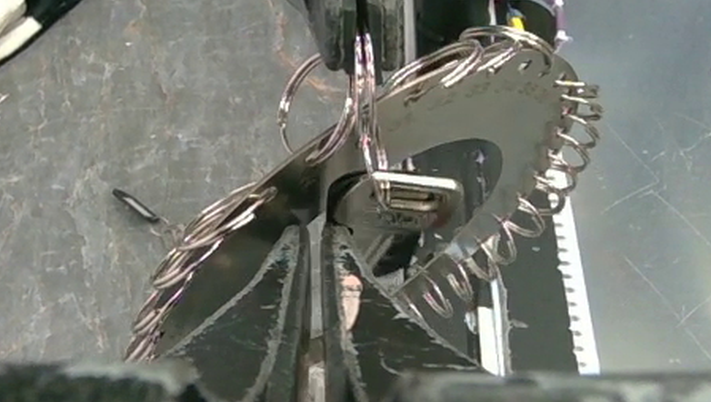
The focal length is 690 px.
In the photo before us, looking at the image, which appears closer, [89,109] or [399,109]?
[399,109]

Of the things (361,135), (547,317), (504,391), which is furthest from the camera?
(547,317)

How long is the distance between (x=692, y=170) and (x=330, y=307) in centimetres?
54.2

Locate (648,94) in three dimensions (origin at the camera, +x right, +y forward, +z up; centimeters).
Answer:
(25.7, 60.7, 9.5)

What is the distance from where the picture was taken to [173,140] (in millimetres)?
590

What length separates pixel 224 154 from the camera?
58.1 cm

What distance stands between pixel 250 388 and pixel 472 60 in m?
0.100

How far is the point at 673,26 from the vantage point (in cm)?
65.1

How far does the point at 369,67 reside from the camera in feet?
0.390

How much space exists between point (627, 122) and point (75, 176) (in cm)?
47.3

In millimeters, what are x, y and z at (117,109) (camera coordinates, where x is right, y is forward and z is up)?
(-216, 608, 83)

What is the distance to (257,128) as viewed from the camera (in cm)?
59.6

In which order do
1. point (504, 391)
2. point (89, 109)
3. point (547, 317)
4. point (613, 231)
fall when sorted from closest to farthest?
point (504, 391)
point (547, 317)
point (613, 231)
point (89, 109)

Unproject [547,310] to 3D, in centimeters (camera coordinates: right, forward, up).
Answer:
(13.6, 50.1, -7.7)

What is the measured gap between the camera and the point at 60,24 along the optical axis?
66.8 centimetres

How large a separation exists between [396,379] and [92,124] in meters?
0.585

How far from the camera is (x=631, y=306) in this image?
50.4 cm

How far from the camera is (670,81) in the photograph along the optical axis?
614mm

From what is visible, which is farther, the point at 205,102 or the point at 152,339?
the point at 205,102

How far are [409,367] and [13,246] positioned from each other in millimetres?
537

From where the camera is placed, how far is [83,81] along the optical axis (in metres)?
0.628

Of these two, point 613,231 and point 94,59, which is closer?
point 613,231

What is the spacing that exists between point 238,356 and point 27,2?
0.680 metres
